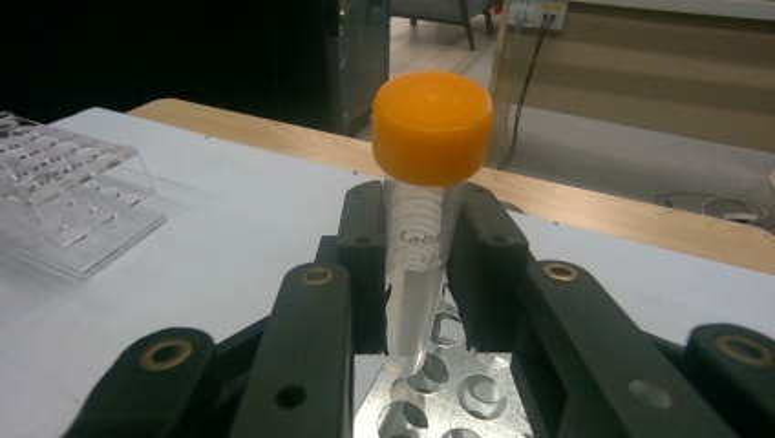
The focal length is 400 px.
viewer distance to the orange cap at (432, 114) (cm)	5.7
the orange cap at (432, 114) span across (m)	0.017
